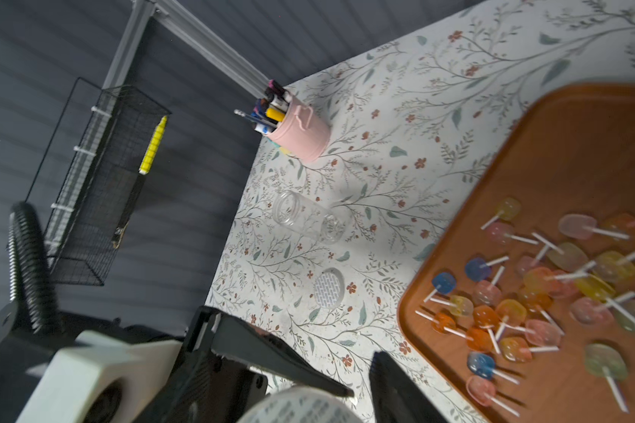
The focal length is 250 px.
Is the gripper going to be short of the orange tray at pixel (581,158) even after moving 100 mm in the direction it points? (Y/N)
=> Y.
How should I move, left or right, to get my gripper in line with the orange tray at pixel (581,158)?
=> Right.
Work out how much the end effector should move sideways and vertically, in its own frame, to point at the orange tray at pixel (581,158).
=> Right by 276 mm / up by 31 mm.
